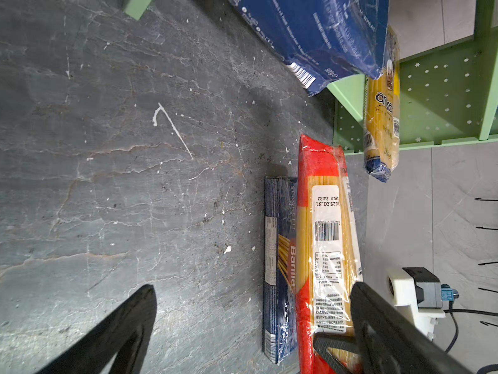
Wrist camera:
**For moving the yellow spaghetti pack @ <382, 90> to the long narrow pasta box @ <280, 187>, state the direction in the image: up or down.
A: up
B: down**
B

**Would you say the yellow spaghetti pack sits to the right of the claw?
A: Yes
B: No**
A

**In the picture, would the long narrow pasta box @ <280, 187> be moved right or left to get to the yellow spaghetti pack?
A: left
B: right**
B

**Would the fingertips move past the long narrow pasta box @ <280, 187> with the gripper advancing 3.8 inches?
A: Yes
B: No**
B

**Suppose the gripper extends 22 inches forward. Do the fingertips end up beyond the point level with the yellow spaghetti pack?
A: Yes
B: No**
A

